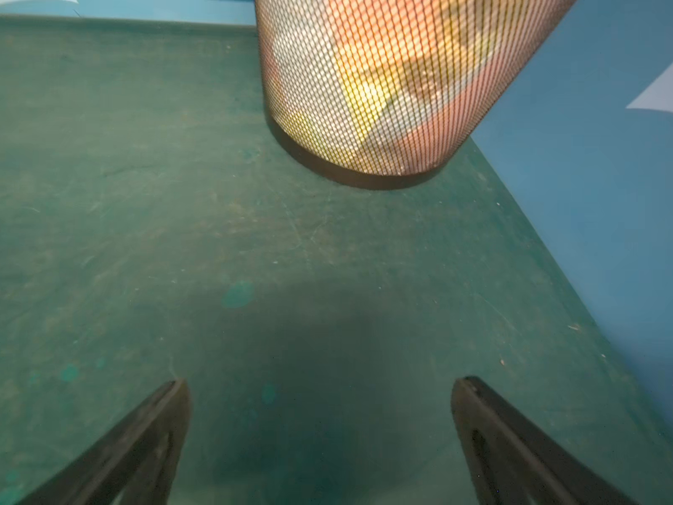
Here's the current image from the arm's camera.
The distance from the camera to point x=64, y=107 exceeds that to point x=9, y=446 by 9 cm.
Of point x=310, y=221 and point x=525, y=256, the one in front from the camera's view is point x=310, y=221.
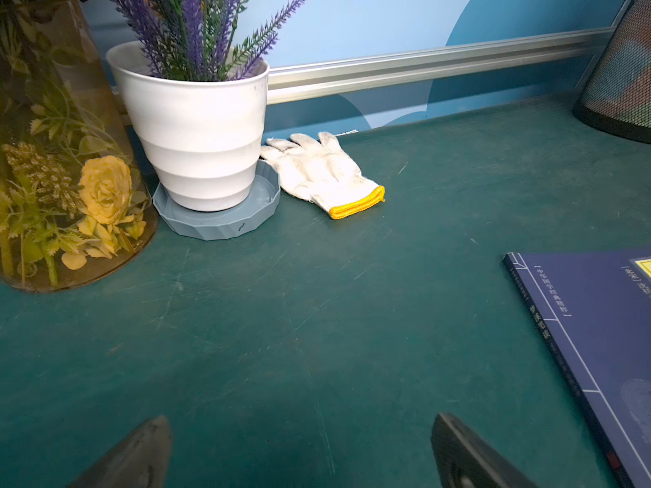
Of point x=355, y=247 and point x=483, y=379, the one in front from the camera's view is point x=483, y=379.
